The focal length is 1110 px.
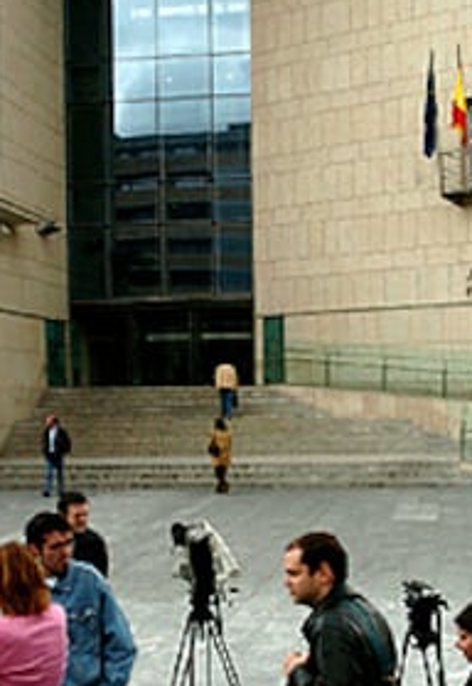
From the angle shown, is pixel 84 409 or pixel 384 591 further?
pixel 84 409

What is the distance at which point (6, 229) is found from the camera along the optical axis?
96.4 ft

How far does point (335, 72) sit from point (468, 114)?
488 centimetres

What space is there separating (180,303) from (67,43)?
8.66 metres

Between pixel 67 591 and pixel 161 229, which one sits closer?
pixel 67 591

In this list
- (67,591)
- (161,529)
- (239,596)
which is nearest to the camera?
(67,591)

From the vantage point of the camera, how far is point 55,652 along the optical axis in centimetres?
434

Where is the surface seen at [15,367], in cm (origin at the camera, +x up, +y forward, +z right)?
(-66, 2964, -579)

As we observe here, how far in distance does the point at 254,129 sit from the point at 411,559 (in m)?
21.9

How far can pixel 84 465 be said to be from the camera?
969 inches

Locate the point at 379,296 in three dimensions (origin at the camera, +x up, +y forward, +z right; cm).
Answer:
(128, 3042, 395)

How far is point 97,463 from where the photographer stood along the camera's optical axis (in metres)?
24.7

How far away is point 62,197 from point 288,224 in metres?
6.93

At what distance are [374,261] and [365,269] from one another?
0.36 metres

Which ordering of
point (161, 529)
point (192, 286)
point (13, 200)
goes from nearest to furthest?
point (161, 529) → point (13, 200) → point (192, 286)

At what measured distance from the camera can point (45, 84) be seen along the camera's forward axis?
3225 cm

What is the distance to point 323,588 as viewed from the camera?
4085 mm

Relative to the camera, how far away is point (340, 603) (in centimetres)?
406

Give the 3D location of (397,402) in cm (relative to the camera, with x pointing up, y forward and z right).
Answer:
(-146, 2722, 397)

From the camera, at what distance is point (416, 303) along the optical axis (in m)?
29.8

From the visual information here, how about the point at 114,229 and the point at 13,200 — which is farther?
the point at 114,229

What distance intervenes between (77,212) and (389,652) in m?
31.6

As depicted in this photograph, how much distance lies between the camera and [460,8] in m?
29.2
